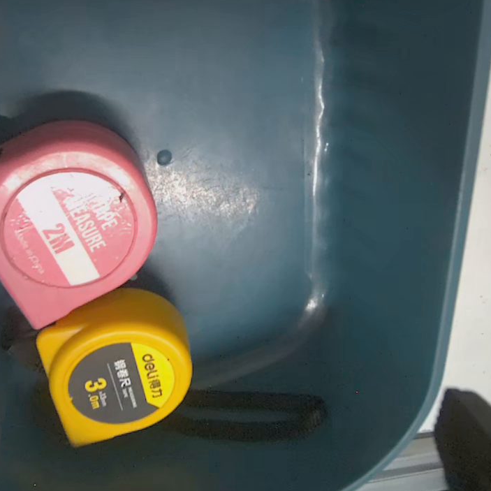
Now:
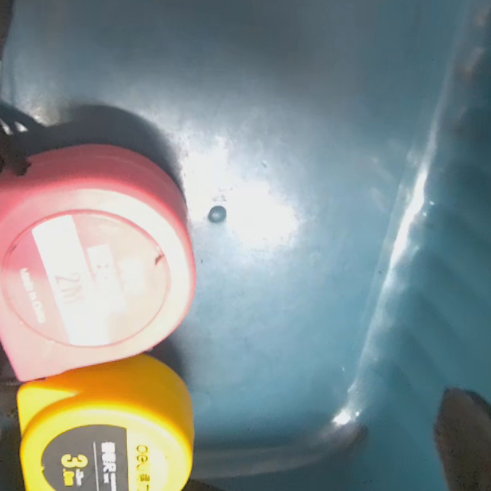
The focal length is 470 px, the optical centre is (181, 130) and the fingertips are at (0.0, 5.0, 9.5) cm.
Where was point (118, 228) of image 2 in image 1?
[84, 179]
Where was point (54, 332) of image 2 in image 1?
[54, 279]
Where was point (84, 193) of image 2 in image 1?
[50, 158]
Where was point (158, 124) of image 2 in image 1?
[100, 95]
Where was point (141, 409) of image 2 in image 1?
[138, 325]
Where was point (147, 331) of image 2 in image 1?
[127, 260]
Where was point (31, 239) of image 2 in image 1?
[17, 206]
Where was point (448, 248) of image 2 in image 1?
[350, 138]
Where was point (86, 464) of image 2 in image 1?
[106, 384]
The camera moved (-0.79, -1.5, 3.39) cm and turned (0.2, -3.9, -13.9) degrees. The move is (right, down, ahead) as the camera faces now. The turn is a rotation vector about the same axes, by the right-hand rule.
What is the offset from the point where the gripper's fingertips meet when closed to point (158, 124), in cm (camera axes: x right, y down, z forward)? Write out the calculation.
Match in image 1: (100, 95)
Lens distortion: small
Corrected for the turn = (100, 95) rotated by (-0.2, 3.9, 13.9) degrees = (143, 83)
Parallax in y = 83 - 124 = -41 px
Pixels from centre = 83 - 130 = -47 px
Depth = (focal length * move down - pixels from centre * move ahead) / parallax = (470 * (-1.5) - (-47) * 3.39) / (-41) = (-705 - (-159.33)) / (-41) = -545.67 / (-41) = 13.3 cm
Right of the camera = (x - centre x) * depth / focal length = (158 - 181) * 13.3 / 470 = -0.7 cm
Down from the camera = (y - centre y) * depth / focal length = (124 - 130) * 13.3 / 470 = -0.2 cm
Offset = (right, down, depth) - fingertips = (-0.7, -0.2, 13.3) - (0.0, 5.0, 9.5) = (-0.7, -5.2, 3.8) cm
Between the fingers? no
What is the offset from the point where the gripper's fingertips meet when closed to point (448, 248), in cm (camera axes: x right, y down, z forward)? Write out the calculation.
Match in image 1: (350, 138)
Lens distortion: small
Corrected for the turn = (350, 138) rotated by (-0.2, 3.9, 13.9) degrees = (379, 185)
Parallax in x = 379 - 448 = -69 px
Pixels from centre = 379 - 181 = 198 px
Depth = (focal length * move right - pixels from centre * move ahead) / parallax = (470 * (-0.79) - 198 * 3.39) / (-69) = (-371.3 - 671.22) / (-69) = -1042.52 / (-69) = 15.1 cm
Right of the camera ~ 8.5 cm
Down from the camera ~ 3.5 cm
Offset = (right, down, depth) - fingertips = (8.5, 3.5, 15.1) - (0.0, 5.0, 9.5) = (8.5, -1.5, 5.6) cm
Between the fingers? no
